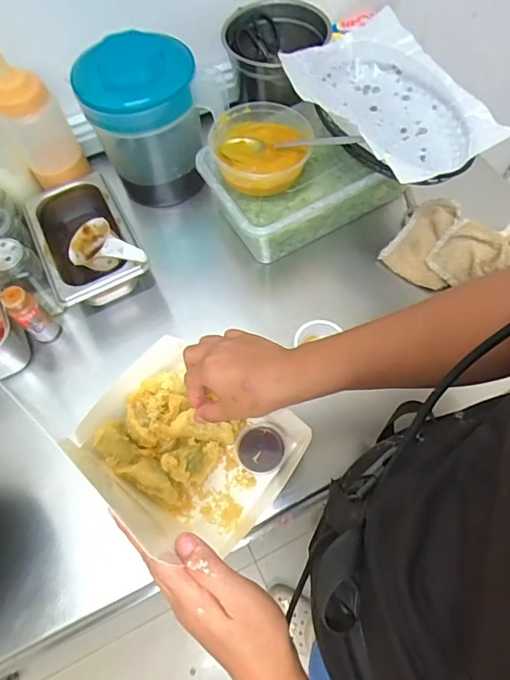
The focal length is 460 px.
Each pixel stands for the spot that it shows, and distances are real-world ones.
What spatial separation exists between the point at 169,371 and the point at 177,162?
0.27 meters

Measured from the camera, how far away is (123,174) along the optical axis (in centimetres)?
58.0

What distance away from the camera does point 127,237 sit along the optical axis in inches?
20.95

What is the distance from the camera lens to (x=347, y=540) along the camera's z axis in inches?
11.35

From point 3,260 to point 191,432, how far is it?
0.847 feet

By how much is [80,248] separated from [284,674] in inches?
18.91

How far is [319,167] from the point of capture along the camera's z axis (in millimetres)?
543

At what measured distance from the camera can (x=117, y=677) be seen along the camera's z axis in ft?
3.44

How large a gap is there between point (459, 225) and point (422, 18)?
0.68 m

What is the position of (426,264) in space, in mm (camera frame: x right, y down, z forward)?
(201, -89, 538)

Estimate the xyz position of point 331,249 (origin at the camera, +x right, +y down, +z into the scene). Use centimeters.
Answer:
(9.8, -11.5, 58.3)

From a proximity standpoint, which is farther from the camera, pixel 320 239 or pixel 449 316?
pixel 320 239

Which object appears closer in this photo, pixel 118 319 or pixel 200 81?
pixel 118 319

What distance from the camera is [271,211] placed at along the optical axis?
51.1 centimetres

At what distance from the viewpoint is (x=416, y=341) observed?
34.4 centimetres

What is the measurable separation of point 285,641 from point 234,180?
0.43 meters

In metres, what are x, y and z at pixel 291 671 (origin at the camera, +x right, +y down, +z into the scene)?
(0.022, 0.199, 0.276)

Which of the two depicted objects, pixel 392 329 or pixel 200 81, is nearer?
pixel 392 329

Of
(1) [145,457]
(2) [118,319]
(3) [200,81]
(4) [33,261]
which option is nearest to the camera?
(1) [145,457]

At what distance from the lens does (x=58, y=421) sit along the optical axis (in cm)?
56.8

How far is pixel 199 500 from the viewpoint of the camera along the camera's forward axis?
44.8cm

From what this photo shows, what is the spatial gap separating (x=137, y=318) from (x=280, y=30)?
423mm

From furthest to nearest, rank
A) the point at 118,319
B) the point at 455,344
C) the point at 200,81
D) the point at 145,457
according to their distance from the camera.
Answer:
the point at 200,81 > the point at 118,319 > the point at 145,457 > the point at 455,344
